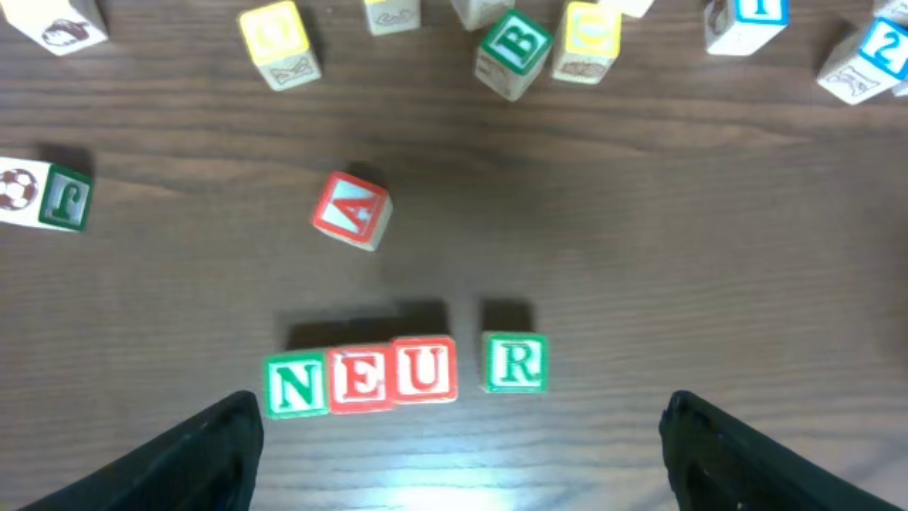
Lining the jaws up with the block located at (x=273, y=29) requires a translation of 9.5 centimeters to the left and 7.3 centimeters up.
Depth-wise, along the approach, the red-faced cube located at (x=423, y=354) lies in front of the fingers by 10.8 centimeters.
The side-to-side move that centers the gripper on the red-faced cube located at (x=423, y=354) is 1.6 centimeters to the left.
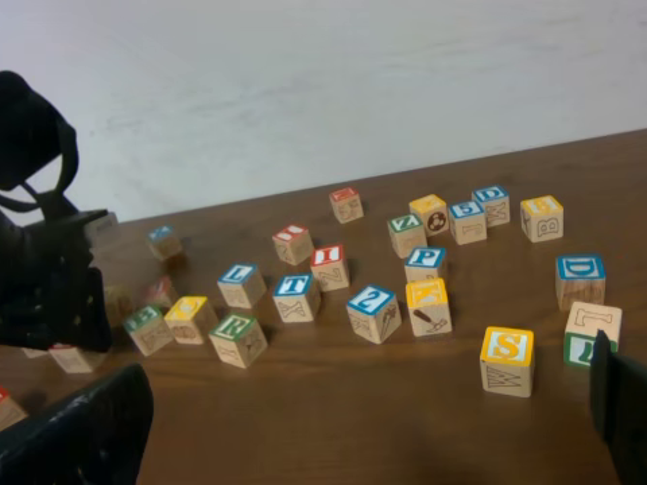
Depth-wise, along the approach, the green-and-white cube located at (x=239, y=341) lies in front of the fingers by 20.5 centimeters.
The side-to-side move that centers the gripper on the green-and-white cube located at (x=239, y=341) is 10.0 centimeters to the left.
